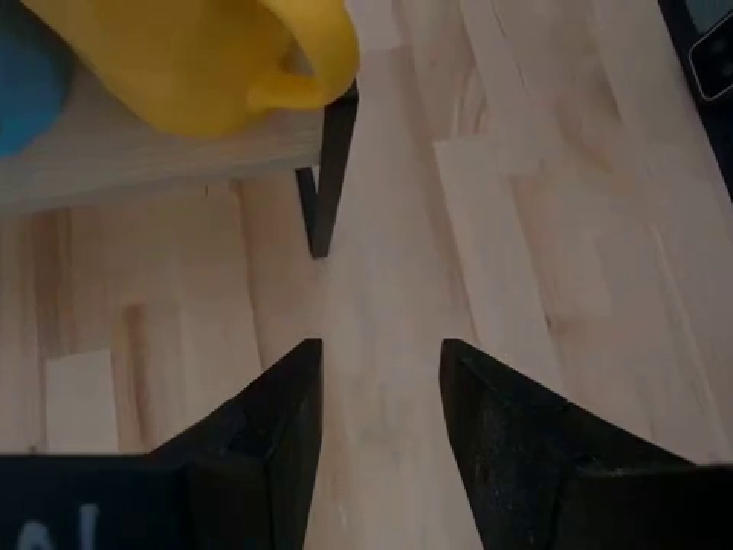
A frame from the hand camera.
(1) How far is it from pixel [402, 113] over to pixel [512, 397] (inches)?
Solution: Roughly 12.3 in
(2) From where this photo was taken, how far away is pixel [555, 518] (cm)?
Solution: Roughly 6.2 cm
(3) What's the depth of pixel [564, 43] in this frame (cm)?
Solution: Roughly 38.1 cm
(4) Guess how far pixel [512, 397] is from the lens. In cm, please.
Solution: Roughly 7.7 cm
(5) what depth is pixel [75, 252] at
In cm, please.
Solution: Roughly 32.0 cm
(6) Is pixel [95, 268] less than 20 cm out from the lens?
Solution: No
